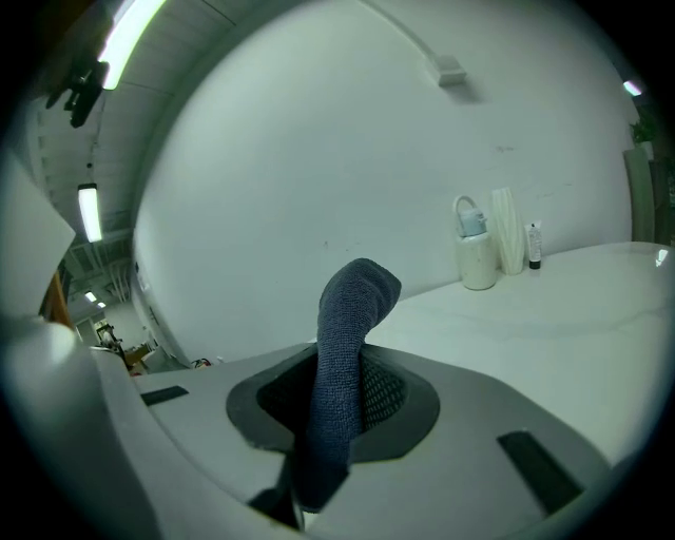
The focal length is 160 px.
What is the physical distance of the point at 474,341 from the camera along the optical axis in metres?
0.200

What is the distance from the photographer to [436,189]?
33.8 cm

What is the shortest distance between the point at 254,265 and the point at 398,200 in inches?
21.71

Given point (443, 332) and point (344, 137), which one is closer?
point (443, 332)

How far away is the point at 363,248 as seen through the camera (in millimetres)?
438

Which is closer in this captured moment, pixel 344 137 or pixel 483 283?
pixel 483 283

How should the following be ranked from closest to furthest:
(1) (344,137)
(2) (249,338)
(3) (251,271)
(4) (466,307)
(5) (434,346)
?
(5) (434,346)
(4) (466,307)
(1) (344,137)
(3) (251,271)
(2) (249,338)

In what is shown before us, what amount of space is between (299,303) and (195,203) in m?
0.740

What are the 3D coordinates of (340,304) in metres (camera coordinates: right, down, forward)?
(0.002, 0.024, 0.100)

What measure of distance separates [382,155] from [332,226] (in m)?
0.234

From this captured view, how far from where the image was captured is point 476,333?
0.693 feet

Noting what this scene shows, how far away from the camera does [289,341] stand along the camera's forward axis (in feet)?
2.108

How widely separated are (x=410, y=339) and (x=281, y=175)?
1.858ft

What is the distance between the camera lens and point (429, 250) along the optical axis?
38.4 cm

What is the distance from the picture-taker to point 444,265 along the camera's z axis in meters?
0.380

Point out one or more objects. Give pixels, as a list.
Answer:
- cloth (347, 339)
- tabletop (547, 307)

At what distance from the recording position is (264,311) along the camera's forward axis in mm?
642

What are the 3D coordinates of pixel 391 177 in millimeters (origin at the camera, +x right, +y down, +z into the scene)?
(138, -227, 364)
